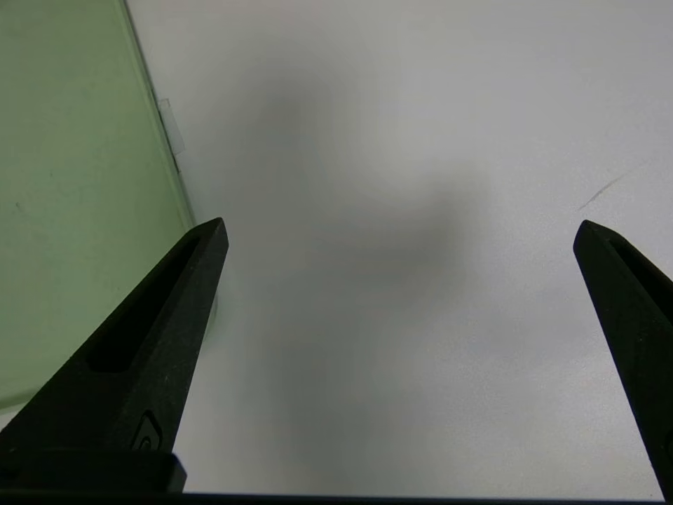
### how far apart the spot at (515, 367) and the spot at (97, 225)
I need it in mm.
Around 243 millimeters.

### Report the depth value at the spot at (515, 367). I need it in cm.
Around 21.9 centimeters.

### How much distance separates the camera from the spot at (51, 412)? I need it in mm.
Around 67 millimeters.

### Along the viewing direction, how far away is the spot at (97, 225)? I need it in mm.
Around 269 millimeters.

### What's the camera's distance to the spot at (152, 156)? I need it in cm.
Around 25.9 centimeters.

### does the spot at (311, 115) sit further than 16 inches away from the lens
No.

